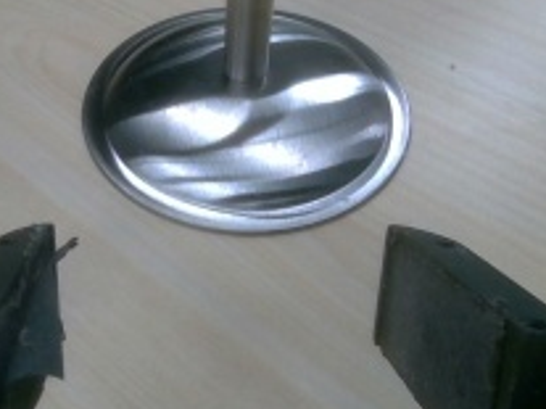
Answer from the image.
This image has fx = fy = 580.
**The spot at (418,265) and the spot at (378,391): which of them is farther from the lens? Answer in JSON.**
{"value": "spot at (378,391)"}

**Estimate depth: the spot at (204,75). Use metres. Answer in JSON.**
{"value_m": 0.271}

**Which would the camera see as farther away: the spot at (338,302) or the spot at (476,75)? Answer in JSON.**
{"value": "spot at (476,75)"}

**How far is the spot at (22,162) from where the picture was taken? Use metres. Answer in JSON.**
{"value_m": 0.236}

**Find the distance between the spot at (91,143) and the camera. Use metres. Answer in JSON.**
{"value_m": 0.244}

